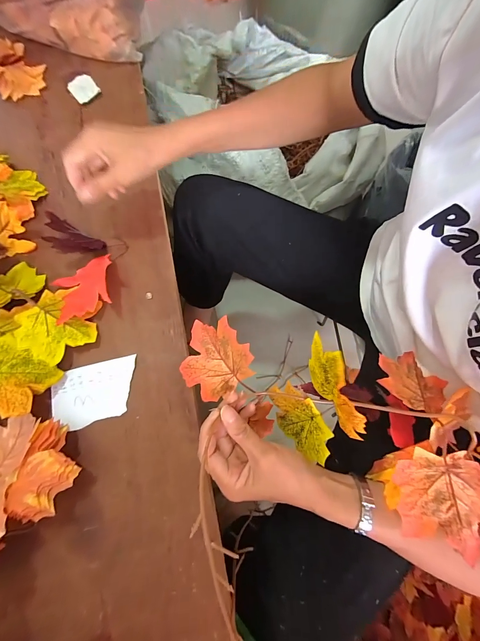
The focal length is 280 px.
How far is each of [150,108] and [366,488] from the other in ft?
2.635

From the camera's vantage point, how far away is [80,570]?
273 millimetres

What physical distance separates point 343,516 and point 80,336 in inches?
13.30

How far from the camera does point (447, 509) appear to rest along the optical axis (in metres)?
0.244

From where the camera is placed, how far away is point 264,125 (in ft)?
1.106

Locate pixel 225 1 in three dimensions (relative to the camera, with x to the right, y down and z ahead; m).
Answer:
(-0.068, -1.506, 1.340)

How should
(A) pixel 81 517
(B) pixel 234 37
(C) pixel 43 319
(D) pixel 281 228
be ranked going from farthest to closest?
(B) pixel 234 37
(D) pixel 281 228
(C) pixel 43 319
(A) pixel 81 517

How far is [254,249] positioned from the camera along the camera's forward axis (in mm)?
419

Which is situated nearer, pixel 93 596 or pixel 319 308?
pixel 93 596

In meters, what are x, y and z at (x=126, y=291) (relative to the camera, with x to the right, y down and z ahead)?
(-0.146, -0.037, 0.363)

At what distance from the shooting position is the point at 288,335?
0.798 meters

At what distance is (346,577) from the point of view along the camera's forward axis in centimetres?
27.5

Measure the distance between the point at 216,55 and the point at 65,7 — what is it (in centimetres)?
28.9

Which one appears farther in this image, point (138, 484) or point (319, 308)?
point (319, 308)

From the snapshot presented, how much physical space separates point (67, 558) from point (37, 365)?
195 mm

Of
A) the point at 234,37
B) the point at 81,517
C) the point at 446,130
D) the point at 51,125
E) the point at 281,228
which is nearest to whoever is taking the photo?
the point at 446,130

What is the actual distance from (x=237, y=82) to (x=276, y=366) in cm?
87.1

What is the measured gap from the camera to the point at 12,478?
0.273 metres

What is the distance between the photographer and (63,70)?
1.714 feet

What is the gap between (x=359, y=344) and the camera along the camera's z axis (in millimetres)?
556

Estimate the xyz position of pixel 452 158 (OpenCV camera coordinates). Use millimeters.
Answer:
(147, -112, 197)

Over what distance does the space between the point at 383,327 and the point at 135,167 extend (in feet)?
1.212

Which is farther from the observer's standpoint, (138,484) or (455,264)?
(138,484)
